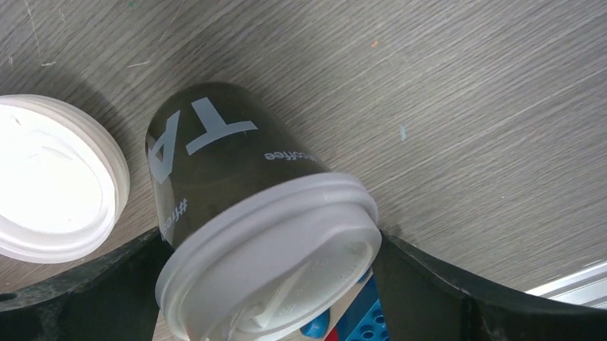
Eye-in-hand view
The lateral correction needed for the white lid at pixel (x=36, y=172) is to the left.
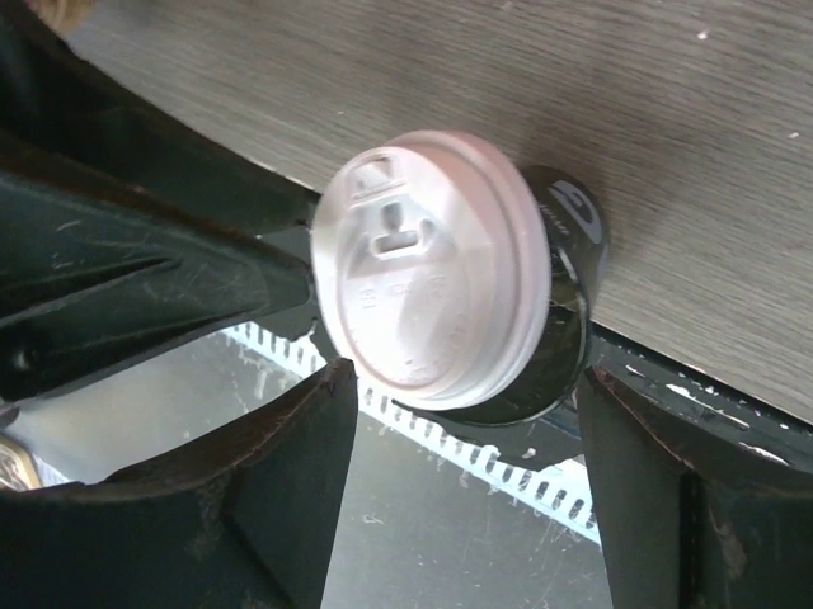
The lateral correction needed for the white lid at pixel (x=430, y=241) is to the left.
